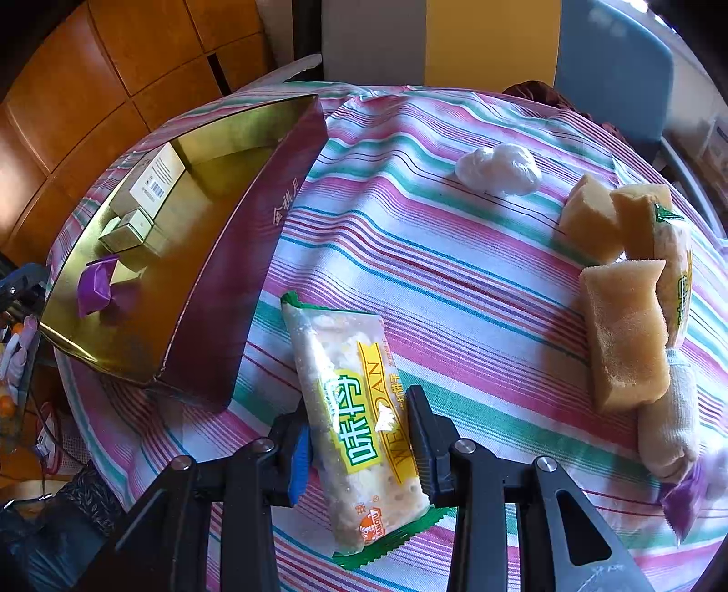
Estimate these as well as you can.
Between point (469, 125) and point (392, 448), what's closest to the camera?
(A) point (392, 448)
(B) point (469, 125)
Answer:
(A) point (392, 448)
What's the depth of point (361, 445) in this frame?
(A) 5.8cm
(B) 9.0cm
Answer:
(B) 9.0cm
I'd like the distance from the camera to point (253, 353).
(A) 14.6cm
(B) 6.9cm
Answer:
(A) 14.6cm
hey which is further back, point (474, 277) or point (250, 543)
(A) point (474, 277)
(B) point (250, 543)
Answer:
(A) point (474, 277)
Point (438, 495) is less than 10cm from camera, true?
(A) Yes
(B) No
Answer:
(A) Yes
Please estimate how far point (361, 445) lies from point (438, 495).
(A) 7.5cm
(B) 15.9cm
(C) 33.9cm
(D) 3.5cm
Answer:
(D) 3.5cm
